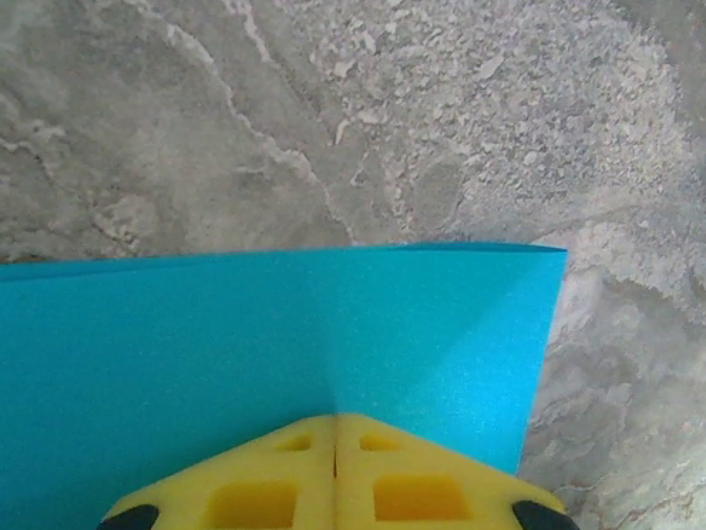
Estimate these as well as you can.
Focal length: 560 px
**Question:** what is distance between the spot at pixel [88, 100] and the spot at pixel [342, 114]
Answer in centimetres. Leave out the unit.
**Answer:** 3.4

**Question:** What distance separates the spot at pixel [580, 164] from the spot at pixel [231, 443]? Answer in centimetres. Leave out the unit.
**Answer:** 8.6

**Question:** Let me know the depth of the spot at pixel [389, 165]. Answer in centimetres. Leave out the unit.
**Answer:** 8.7

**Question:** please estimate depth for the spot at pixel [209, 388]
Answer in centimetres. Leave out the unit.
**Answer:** 7.8

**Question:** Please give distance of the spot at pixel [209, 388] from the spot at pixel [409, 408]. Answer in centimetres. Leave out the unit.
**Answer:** 3.9

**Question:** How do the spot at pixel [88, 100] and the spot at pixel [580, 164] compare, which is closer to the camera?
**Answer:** spot at pixel [88, 100]

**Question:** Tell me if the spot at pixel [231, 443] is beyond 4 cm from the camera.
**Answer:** yes

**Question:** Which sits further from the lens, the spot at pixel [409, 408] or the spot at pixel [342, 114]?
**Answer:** spot at pixel [409, 408]

